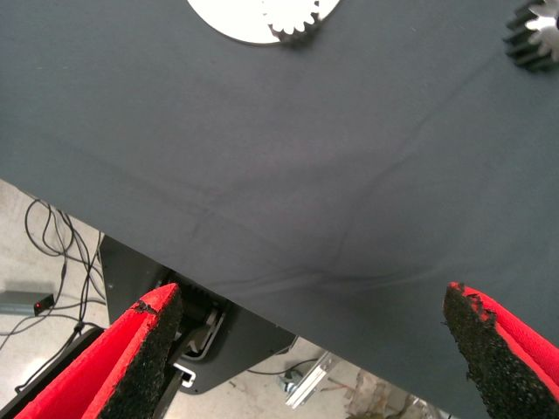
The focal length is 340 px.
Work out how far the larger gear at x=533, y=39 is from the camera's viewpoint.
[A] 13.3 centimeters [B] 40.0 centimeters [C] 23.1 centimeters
[C]
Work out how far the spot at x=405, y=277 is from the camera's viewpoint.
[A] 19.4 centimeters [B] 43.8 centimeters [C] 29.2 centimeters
[C]
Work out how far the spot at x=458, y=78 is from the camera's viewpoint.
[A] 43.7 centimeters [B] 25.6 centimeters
[B]
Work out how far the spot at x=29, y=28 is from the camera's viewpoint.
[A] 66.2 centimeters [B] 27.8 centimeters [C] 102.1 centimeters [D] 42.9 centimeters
[B]
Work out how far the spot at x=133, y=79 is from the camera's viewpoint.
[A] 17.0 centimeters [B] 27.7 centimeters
[B]
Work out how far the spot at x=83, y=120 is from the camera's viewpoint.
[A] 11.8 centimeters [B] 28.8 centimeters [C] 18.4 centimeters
[B]
